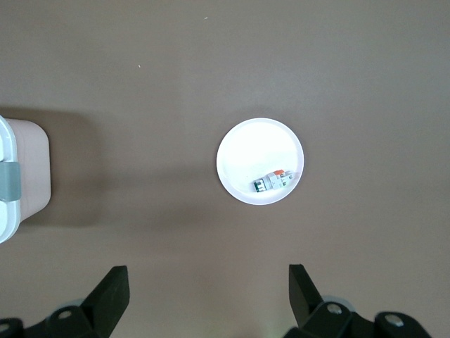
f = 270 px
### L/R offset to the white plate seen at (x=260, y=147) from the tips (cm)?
The lateral move that lines the hand up with the white plate seen at (x=260, y=147) is 9 cm to the right.

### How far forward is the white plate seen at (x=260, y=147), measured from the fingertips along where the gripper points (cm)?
Along where the gripper points, the separation between its tips and the white plate seen at (x=260, y=147) is 43 cm.

